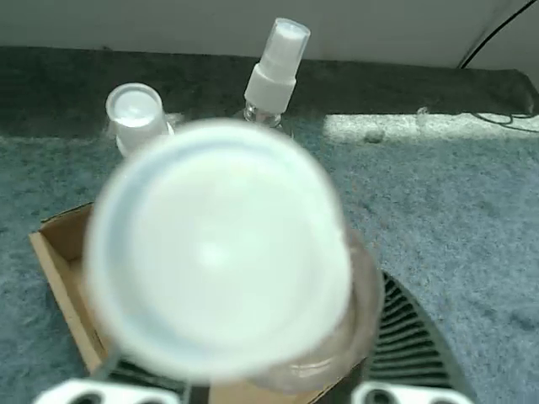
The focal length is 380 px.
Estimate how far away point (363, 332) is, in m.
0.098
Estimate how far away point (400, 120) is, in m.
0.387
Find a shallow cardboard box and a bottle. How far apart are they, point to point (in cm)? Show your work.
Shallow cardboard box: pixel (56, 243), depth: about 22.0 cm
Bottle: pixel (272, 82), depth: about 18.2 cm
Gap in the image plane: about 14.9 cm
Depth gap = 22.0 - 18.2 = 3.8 cm
Straight-line distance = sqrt(gap in the image plane^2 + depth gap^2) = sqrt(14.9^2 + 3.8^2) = 15.4 cm
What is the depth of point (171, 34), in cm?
37.9
